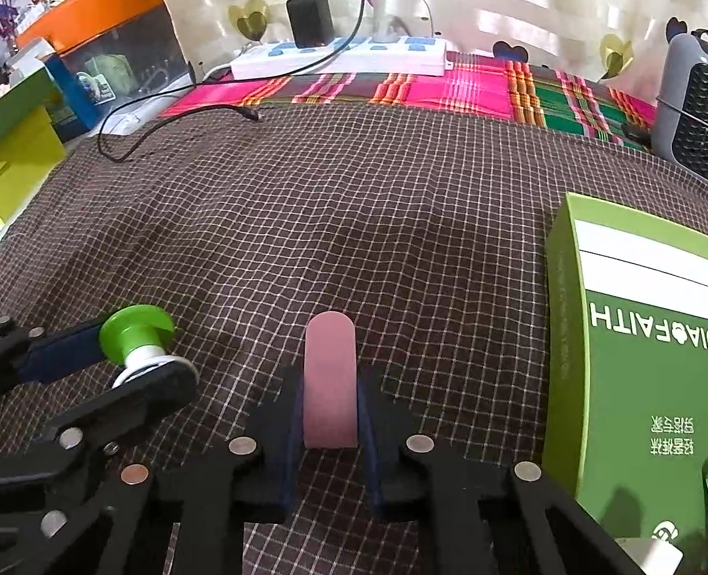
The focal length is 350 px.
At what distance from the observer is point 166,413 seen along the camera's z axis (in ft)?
0.332

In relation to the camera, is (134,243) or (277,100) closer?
(134,243)

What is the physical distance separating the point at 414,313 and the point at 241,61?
385 millimetres

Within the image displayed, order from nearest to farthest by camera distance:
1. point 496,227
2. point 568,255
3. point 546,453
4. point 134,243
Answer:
point 546,453
point 568,255
point 496,227
point 134,243

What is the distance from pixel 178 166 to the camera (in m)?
0.248

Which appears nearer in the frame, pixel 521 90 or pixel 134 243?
pixel 134 243

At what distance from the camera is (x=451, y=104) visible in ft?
0.877

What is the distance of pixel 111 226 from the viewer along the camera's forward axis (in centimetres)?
21.0

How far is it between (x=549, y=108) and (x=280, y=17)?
1.267ft

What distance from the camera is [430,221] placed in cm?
18.2

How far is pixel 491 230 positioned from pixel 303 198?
4.31 inches

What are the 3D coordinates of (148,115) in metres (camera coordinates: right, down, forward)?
(-0.260, -0.223, 0.358)

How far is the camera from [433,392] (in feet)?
0.428

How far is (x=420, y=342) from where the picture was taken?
144 millimetres

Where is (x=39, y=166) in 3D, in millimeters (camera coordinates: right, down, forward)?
(-407, -162, 303)

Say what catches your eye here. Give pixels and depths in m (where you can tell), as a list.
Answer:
- orange-lidded bin (97,12)
- pink clip (329,376): 0.114 m
- open green box (564,305): 0.122 m

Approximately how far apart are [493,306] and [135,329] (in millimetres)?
149

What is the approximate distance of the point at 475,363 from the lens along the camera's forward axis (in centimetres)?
13.5
